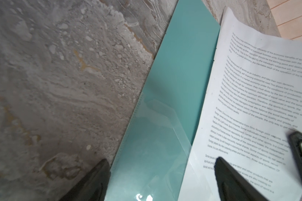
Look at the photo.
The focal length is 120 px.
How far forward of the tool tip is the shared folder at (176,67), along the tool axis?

3.0 inches

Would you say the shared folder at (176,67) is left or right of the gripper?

right

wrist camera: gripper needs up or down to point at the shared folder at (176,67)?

up

